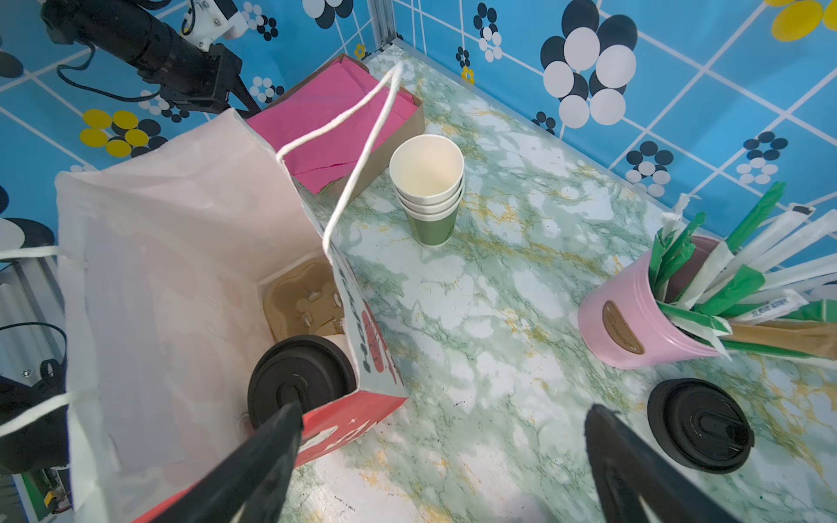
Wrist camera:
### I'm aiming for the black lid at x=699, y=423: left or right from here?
right

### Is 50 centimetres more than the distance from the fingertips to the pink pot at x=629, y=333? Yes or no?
yes

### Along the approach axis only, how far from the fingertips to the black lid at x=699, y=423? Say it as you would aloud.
fifteen centimetres

